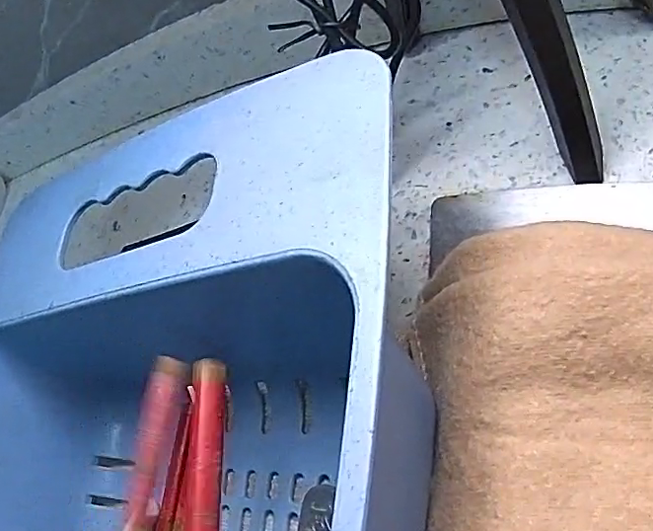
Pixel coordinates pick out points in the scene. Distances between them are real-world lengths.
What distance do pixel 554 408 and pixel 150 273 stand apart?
0.373 ft

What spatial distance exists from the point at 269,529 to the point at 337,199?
0.12 meters

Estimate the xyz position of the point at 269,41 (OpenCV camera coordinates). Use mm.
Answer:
(-23, -114, 294)

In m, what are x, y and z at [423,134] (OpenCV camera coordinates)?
(0.042, -0.057, 0.255)

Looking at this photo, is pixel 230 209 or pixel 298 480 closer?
pixel 230 209

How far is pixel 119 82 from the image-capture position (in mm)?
325

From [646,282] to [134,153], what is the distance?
0.16 m

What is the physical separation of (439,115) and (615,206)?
86mm

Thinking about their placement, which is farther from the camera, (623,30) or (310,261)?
(623,30)

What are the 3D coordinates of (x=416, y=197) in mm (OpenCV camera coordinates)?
(36, -28, 242)

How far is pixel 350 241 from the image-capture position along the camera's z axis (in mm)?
133

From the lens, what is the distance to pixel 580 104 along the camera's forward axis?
19.0 cm

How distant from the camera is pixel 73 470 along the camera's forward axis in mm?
233

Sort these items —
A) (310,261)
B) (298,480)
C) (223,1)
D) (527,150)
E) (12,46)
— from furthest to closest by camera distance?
(12,46), (223,1), (527,150), (298,480), (310,261)

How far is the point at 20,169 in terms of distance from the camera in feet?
1.33

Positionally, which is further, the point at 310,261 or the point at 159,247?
the point at 159,247

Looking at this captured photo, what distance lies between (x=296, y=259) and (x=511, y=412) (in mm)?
65

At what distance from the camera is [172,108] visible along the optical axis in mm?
344

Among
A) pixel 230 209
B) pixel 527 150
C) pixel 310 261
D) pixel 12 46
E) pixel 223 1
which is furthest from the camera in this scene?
pixel 12 46

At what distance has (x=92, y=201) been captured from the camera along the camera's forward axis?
0.21 meters

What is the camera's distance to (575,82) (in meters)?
0.18

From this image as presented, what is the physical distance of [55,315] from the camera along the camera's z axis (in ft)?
0.62

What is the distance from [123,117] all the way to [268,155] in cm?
22.9
